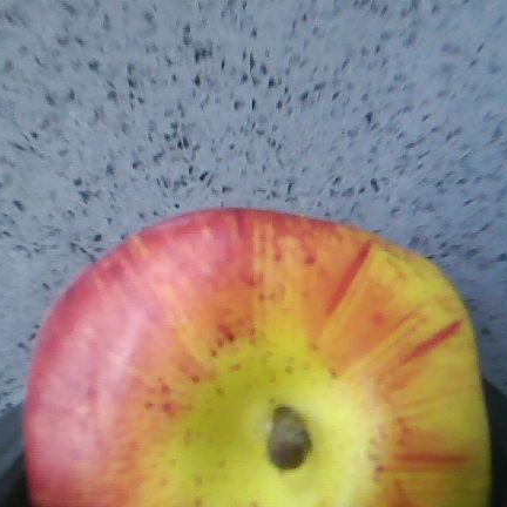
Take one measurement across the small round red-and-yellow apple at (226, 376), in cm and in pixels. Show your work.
Actual size ≈ 6.0 cm
Edge pixels: (31, 376), (479, 376)
Size in pixels = 479 − 31 = 448 px
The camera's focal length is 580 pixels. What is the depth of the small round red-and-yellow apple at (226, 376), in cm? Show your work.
Depth = focal length × actual size ÷ size in pixels = 580 × 6.0 ÷ 448 = 7.8 cm
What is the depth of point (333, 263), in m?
0.077
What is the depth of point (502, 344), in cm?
15.3
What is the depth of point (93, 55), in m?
0.151
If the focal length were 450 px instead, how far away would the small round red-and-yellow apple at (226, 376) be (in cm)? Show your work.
Depth = focal length × actual size ÷ size in pixels = 450 × 6.0 ÷ 448 = 6.0 cm
